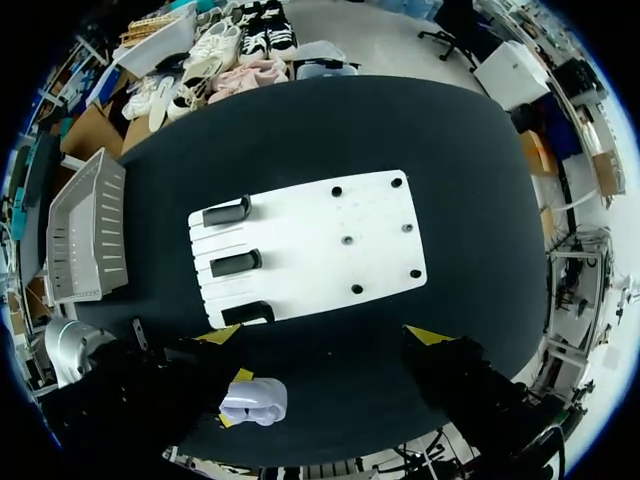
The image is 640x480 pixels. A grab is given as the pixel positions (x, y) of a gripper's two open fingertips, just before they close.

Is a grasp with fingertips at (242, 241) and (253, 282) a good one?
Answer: Yes

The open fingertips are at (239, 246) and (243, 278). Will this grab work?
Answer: Yes

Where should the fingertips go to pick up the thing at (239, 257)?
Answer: [[237, 245], [245, 279]]

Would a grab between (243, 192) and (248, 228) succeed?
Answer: Yes

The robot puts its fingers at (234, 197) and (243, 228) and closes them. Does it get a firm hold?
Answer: Yes

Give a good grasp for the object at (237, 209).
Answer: [[229, 198], [235, 232]]

